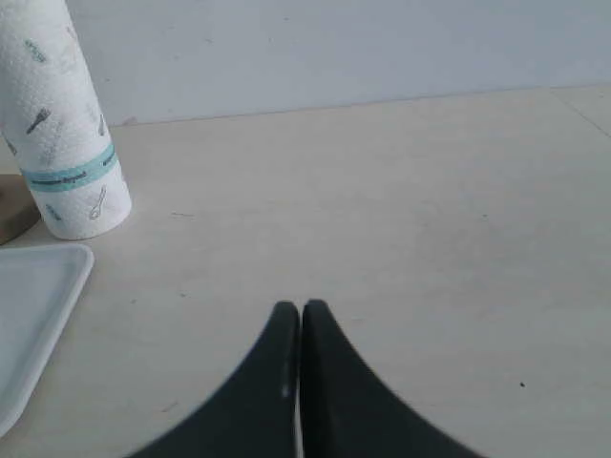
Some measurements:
Is the spot at (x=345, y=265) more in the foreground than the spot at (x=129, y=188)? (yes/no)
Yes
What's the camera's distance to the spot at (x=160, y=250)? A rough figure will do.
44 cm
What's the depth to the spot at (x=454, y=348)? A rough figure will do.
32 cm
Let me check the distance from the spot at (x=181, y=336) to the spot at (x=345, y=265). A rough figure will do.
14 cm
From the camera, how far is the spot at (x=500, y=426)? A rough figure will do.
28 cm
Give me the depth of the spot at (x=102, y=153). A rough figure will do.
43 cm
